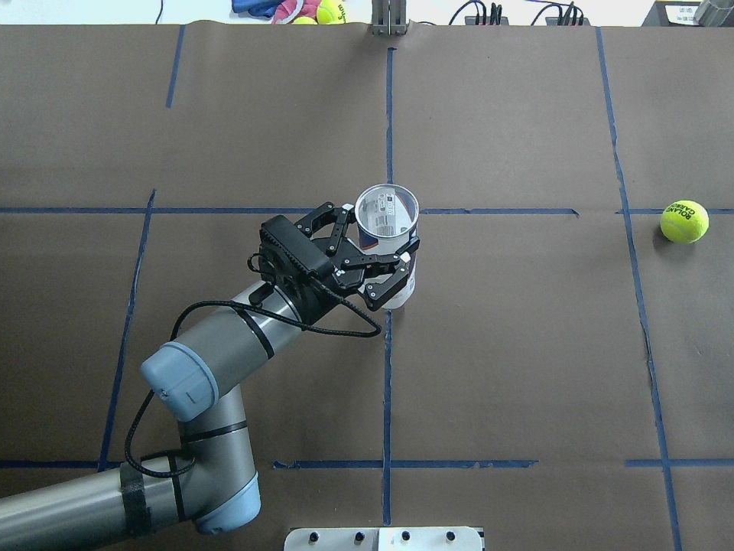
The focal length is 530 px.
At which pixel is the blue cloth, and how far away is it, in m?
(258, 9), 1.177 m
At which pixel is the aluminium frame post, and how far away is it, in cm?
(388, 16), 99.1 cm
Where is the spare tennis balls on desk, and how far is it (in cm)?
(329, 11), 111.0 cm
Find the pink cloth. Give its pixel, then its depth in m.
(310, 8), 1.154 m
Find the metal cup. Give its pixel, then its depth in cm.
(710, 13), 107.9 cm
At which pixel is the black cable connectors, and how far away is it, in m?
(570, 15), 1.119 m
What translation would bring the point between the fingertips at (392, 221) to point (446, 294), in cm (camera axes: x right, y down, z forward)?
8.2, 9.7, 18.1
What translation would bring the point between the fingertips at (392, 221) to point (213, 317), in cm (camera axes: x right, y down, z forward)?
-17.9, 10.9, -12.7
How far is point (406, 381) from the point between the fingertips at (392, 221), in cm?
25.9
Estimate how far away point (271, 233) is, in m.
0.527
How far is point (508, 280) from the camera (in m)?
0.856
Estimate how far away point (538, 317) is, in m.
0.832
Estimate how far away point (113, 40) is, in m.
1.026
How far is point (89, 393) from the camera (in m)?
0.787
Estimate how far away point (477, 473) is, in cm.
75.4
